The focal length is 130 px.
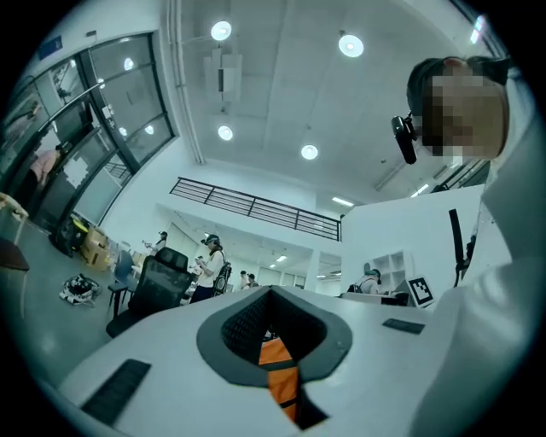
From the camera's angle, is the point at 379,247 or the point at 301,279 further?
the point at 301,279

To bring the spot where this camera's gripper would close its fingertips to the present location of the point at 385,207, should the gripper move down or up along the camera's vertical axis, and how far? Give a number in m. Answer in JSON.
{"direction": "up", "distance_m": 0.301}

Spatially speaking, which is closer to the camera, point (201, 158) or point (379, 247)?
point (379, 247)

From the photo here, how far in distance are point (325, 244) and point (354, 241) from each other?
85.4cm

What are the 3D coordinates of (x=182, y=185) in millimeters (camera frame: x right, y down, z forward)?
(-3313, -1214, 4090)

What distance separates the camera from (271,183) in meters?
4.796

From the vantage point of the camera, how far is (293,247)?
371.0cm

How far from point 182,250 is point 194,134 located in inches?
211.07

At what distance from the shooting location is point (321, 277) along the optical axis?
7.131 meters

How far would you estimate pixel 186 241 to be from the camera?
5.878 metres

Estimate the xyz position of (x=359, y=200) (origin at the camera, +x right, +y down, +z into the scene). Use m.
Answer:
(3.668, -0.791, 4.857)

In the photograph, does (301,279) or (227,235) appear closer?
(227,235)

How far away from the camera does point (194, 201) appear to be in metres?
3.728

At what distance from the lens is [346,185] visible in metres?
5.106

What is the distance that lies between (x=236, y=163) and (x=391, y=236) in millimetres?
5228

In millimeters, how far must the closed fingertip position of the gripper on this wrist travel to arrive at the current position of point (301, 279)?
9094

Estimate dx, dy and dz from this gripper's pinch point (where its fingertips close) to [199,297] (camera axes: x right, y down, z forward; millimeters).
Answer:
(-921, 923, 1222)

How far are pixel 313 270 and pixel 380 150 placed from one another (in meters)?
5.145

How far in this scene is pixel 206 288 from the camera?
1413 mm

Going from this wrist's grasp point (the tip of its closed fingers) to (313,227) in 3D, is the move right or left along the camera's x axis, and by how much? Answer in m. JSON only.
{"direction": "right", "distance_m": 1.313}

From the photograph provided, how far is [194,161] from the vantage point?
4.755 metres

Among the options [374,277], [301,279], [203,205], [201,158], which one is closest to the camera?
[374,277]

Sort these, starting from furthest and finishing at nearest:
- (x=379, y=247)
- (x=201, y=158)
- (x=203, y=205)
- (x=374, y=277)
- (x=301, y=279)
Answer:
(x=301, y=279) > (x=201, y=158) > (x=203, y=205) > (x=379, y=247) > (x=374, y=277)

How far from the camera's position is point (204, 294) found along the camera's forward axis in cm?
137.3

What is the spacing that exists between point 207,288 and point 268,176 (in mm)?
4347

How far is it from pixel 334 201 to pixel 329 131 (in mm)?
3487

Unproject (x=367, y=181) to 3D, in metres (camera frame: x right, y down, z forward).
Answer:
(4.393, -1.747, 5.128)
